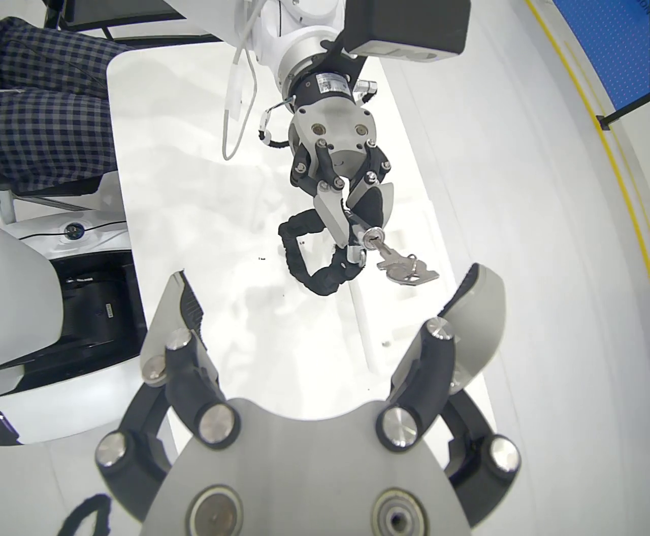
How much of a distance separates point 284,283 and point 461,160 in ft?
4.793

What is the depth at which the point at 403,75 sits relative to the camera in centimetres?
144.3

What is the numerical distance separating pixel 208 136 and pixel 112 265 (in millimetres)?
503

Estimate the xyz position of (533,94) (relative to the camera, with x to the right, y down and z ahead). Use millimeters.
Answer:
(1647, -1239, 1698)

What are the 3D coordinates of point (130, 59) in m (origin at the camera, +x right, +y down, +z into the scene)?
(-0.375, -0.391, 0.445)

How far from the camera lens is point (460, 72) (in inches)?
61.21

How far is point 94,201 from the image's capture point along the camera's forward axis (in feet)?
3.171

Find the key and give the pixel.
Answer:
(393, 256)

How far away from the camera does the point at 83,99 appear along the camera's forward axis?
1.549 ft

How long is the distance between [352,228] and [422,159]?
1384 millimetres

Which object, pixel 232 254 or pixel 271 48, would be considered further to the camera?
pixel 232 254

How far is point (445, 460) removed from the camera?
461 millimetres

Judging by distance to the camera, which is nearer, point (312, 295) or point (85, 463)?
point (312, 295)

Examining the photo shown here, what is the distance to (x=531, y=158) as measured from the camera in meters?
1.544

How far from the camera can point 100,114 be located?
476 millimetres

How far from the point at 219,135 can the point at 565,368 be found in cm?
204.0

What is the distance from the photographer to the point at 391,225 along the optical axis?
0.484 metres
